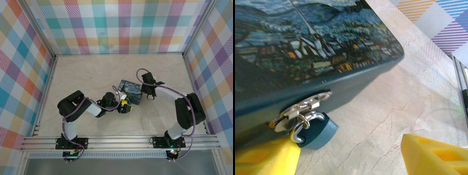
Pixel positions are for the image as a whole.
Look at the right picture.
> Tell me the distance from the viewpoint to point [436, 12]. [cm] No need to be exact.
47
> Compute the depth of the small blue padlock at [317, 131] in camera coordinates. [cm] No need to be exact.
9
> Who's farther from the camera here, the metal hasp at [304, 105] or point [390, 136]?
point [390, 136]
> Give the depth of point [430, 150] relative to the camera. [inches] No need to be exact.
3
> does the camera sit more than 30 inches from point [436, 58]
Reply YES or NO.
NO
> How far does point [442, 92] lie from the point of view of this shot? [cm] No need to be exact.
29
